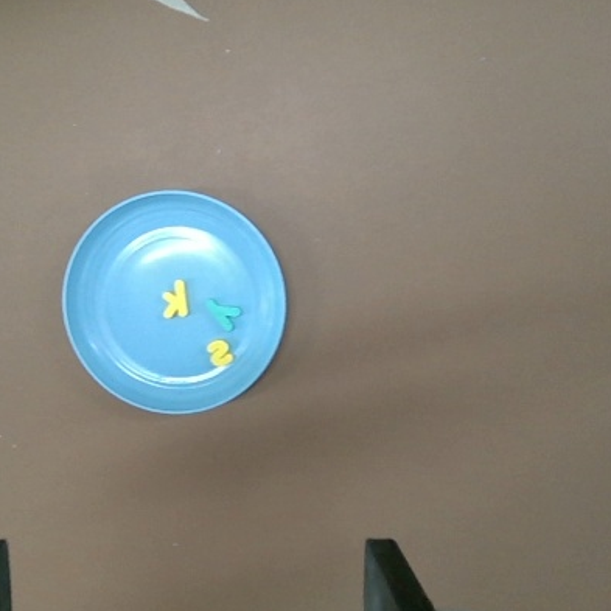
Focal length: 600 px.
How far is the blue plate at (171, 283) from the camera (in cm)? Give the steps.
True size ≈ 19.6 cm
Edges: (64, 302), (285, 302)
Size in pixels = 285 − 64 = 221 px
Distance from the camera = focal length × true size ÷ size in pixels = 600 × 19.6 ÷ 221 = 53.2 cm
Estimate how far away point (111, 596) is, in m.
0.60
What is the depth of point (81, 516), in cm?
58.9
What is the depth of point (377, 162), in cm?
52.4
